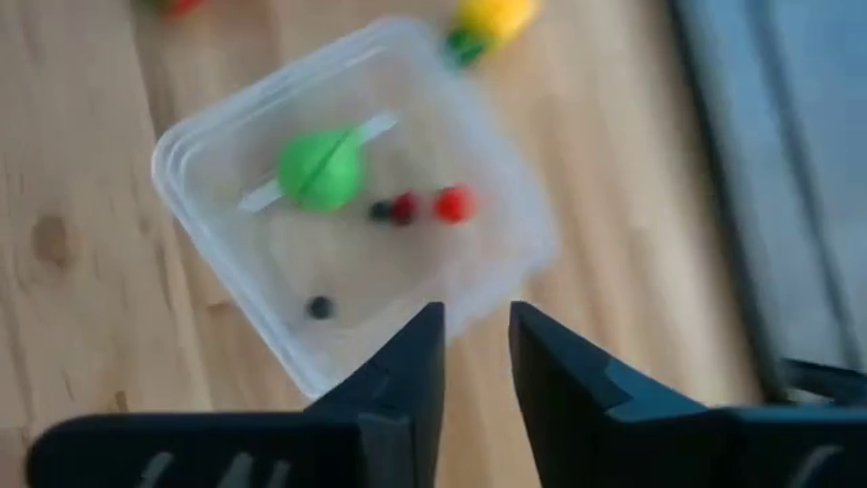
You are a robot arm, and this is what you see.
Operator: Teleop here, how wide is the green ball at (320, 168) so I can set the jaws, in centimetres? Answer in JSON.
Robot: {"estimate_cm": 5.2}
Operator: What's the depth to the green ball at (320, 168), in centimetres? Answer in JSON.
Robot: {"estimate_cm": 26.2}
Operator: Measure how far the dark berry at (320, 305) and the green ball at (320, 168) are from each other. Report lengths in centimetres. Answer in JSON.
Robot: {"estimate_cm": 9.1}
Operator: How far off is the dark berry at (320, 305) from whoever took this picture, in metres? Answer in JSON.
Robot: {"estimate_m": 0.291}
